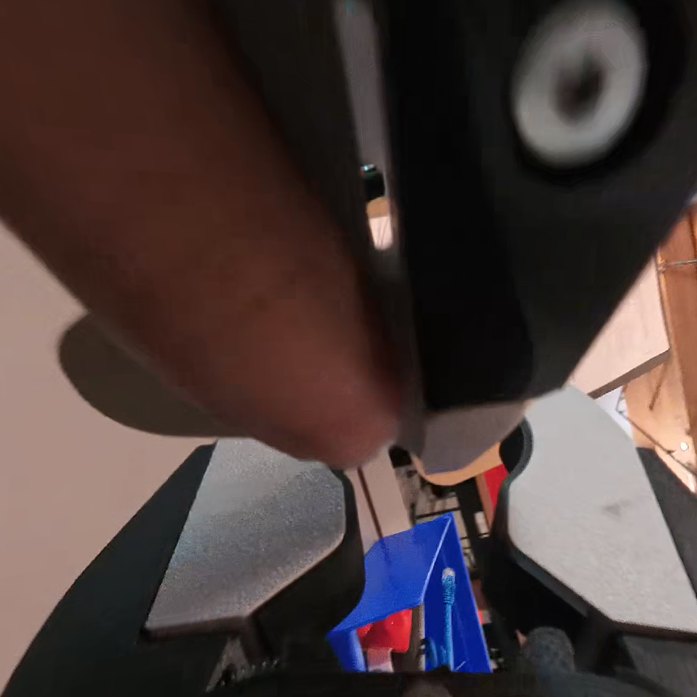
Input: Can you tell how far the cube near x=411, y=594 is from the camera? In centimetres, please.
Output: 33.2 cm
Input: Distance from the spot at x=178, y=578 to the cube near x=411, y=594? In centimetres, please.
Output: 31.2 cm
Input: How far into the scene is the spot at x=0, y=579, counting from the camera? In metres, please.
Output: 0.189 m
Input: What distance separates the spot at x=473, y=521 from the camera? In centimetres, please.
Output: 190.9 cm
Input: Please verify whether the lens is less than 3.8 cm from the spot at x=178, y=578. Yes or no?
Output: No
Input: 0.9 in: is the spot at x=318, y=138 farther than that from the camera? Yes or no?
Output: Yes
